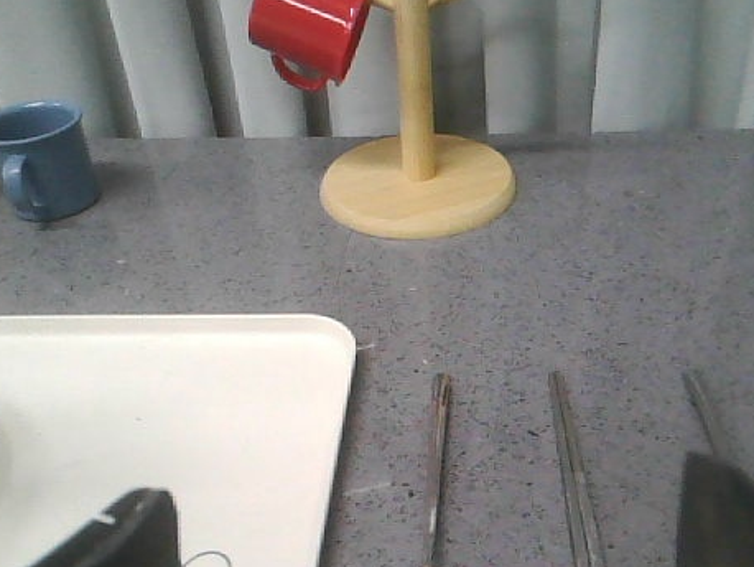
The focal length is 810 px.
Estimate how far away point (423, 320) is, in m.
0.492
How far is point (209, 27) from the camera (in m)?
0.686
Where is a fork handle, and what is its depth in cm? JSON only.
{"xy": [443, 386], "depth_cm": 44.1}
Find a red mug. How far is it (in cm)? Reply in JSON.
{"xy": [311, 4], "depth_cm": 51.4}
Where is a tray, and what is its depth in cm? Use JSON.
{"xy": [219, 411], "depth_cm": 43.3}
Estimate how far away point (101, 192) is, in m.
0.640
